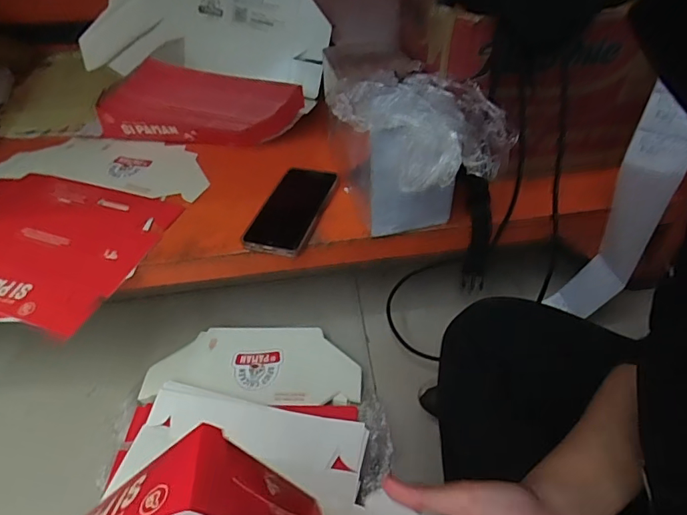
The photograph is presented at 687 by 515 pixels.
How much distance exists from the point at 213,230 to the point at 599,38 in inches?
19.83

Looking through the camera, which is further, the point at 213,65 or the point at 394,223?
the point at 213,65

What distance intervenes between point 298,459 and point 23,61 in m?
0.884

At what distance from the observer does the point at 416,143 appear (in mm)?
512

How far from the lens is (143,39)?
0.797 metres

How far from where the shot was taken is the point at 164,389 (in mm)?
654

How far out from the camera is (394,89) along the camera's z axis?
0.540m

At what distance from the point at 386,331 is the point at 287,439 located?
0.720 ft

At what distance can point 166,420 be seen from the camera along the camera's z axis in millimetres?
638

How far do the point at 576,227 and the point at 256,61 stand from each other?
1.911ft

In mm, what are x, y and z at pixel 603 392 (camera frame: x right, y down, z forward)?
(217, 113, 406)

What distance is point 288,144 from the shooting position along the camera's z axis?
765 millimetres

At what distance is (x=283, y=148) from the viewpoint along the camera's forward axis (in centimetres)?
76.7

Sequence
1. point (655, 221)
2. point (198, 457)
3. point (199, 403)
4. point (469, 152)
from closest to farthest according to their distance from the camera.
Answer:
point (198, 457)
point (469, 152)
point (655, 221)
point (199, 403)

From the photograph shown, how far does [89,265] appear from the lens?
59.7cm

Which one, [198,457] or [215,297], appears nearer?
[198,457]

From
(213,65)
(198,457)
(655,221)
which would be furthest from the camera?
(213,65)

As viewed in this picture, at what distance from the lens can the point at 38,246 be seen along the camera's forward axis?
616mm

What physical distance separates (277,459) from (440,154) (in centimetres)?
40.6

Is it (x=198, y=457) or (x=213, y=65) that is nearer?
(x=198, y=457)

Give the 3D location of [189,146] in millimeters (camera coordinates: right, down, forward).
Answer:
(-245, -176, 772)

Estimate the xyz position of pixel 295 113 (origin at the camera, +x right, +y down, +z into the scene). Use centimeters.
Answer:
(-7.2, -21.5, 72.6)

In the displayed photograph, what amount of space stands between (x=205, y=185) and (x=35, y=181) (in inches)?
10.07
